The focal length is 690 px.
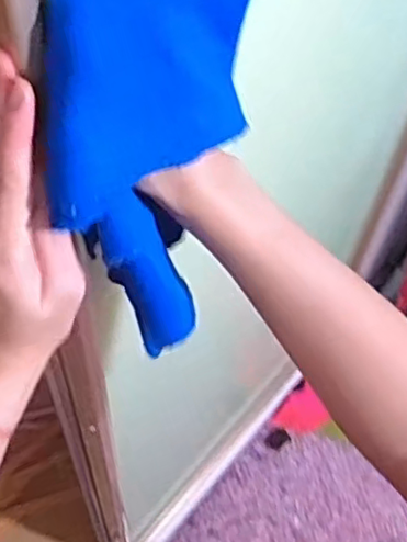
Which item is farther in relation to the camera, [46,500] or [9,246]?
[46,500]

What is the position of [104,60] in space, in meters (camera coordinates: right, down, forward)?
(-0.042, -0.089, 0.286)

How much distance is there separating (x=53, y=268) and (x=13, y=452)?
1093 mm

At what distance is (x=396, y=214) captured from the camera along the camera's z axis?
1.156 metres

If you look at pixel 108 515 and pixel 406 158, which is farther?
pixel 108 515

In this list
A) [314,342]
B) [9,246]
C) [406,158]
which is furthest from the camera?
[406,158]

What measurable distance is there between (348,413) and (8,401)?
0.187 metres

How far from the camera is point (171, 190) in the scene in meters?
0.356

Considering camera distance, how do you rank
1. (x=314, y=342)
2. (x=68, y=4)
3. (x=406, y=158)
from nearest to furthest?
(x=68, y=4)
(x=314, y=342)
(x=406, y=158)

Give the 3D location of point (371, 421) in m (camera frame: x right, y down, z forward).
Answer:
(0.094, 0.083, 0.396)

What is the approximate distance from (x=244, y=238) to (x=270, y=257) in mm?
18

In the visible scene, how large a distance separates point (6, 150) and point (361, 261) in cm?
102.5

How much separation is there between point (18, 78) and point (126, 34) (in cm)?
4.9

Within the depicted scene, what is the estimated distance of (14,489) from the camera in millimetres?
1322

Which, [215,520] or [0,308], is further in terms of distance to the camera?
[215,520]

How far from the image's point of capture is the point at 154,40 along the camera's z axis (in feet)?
0.958

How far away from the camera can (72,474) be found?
1.325 meters

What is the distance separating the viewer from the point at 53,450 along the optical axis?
1325 millimetres

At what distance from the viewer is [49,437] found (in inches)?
52.23

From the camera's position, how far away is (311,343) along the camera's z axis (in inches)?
15.51

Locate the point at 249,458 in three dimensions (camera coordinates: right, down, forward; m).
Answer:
(0.096, 0.380, 1.475)

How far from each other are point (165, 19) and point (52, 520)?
1.199m

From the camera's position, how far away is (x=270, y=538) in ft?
4.614
